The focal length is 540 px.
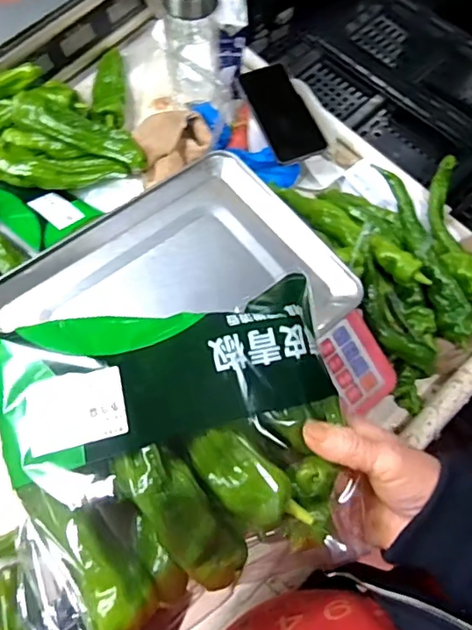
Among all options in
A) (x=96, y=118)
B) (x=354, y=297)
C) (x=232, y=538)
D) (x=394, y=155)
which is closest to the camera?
(x=232, y=538)

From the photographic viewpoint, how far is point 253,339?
35.0cm

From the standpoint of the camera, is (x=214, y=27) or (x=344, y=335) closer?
(x=344, y=335)

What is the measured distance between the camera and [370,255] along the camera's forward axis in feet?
1.904

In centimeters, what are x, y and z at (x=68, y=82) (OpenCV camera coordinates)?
(-24.1, -33.7, 74.8)

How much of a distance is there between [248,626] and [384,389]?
0.954 feet

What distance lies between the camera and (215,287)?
56.0 cm

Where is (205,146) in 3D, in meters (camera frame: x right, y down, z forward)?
(-0.037, -0.206, 0.644)

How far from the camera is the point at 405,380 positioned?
0.608 m

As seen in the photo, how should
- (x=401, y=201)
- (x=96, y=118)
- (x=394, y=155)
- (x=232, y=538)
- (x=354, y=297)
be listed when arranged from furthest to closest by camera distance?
(x=394, y=155) > (x=96, y=118) > (x=401, y=201) > (x=354, y=297) > (x=232, y=538)

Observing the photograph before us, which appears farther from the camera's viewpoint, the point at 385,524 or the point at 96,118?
the point at 96,118

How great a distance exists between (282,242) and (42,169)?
0.320m

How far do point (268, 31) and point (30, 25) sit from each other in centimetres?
49.7

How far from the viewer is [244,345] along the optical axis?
34.6cm

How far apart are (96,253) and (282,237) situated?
0.642 ft

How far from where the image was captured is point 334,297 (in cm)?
53.8

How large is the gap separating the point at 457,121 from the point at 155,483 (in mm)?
807

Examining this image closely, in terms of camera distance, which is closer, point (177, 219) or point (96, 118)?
point (177, 219)

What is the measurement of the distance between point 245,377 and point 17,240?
0.396 m

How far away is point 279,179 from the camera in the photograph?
0.706m

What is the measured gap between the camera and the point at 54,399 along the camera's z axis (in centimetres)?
32.7

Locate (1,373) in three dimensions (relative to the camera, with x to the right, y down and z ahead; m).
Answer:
(-0.148, 0.036, 0.340)

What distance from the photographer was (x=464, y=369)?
1.994 feet
